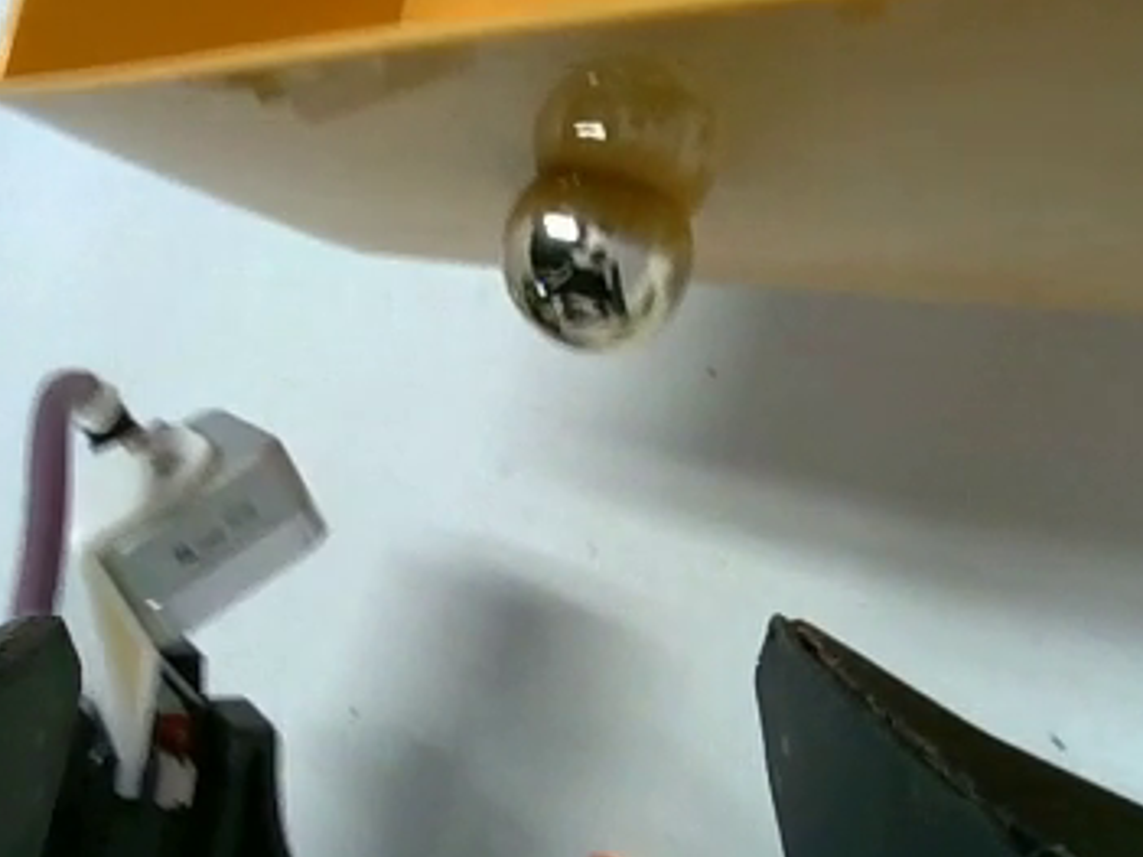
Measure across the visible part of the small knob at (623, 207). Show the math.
True size ≈ 1.9 cm
Opposite edges: (528, 185), (690, 223)
Apparent size = √((690 - 528)² + (223 - 185)²) = 166 px
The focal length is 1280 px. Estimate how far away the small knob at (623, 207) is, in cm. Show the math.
Depth = focal length · true size / apparent size = 1280 · 1.9 / 166 = 14.7 cm
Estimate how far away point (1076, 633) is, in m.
0.24
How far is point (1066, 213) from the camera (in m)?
0.12
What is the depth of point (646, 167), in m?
0.14
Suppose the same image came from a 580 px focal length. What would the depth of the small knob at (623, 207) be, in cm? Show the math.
Depth = focal length · true size / apparent size = 580 · 1.9 / 166 = 6.6 cm
